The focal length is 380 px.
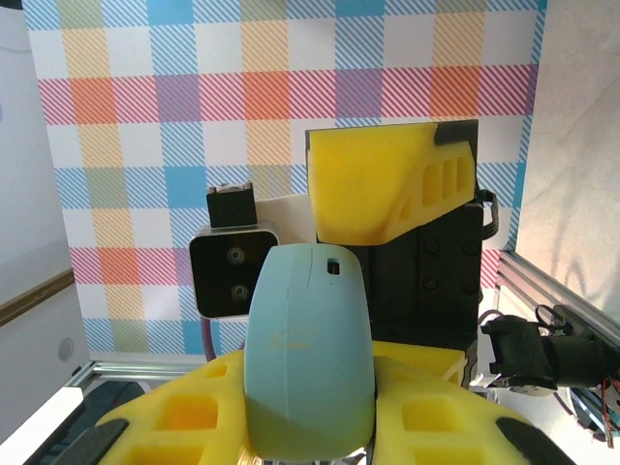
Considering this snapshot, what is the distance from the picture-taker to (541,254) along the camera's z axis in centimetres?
61.7

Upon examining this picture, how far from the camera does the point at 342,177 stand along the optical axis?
0.093 meters

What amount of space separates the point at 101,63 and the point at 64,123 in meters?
0.148

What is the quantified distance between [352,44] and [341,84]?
2.84 inches

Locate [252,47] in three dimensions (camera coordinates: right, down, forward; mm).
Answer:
(-99, -347, 706)

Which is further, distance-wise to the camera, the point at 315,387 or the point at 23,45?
the point at 23,45

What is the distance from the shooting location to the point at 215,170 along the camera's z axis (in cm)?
77.4

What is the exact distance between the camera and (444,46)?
0.679m

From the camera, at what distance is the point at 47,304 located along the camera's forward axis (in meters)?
1.809

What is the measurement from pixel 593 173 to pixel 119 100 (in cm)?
81.2

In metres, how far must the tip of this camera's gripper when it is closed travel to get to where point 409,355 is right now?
0.058

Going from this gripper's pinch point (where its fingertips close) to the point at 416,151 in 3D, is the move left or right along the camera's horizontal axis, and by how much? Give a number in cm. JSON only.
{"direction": "right", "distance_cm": 2.5}

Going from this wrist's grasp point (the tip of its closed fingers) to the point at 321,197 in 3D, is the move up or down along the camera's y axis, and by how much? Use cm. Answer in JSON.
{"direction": "up", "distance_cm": 4.4}

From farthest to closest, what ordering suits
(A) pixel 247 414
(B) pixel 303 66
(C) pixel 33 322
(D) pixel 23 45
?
(C) pixel 33 322 → (D) pixel 23 45 → (B) pixel 303 66 → (A) pixel 247 414

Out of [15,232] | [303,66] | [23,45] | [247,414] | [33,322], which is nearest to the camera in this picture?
[247,414]

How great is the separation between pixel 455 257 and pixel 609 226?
44.2 centimetres

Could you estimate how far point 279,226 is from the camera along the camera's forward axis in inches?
7.30

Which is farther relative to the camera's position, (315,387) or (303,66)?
(303,66)

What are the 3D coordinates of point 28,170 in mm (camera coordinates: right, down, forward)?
(-1175, -271, 1600)

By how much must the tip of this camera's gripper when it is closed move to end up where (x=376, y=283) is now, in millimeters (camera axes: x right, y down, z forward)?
(29, -14, 72)

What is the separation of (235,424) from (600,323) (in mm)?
570

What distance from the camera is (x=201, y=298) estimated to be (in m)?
0.177

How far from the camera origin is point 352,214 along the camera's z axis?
0.092 metres

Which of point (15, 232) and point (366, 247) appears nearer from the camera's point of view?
point (366, 247)

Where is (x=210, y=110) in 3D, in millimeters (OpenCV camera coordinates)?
(-185, -241, 743)

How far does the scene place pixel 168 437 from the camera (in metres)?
0.060

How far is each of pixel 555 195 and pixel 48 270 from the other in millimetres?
2021
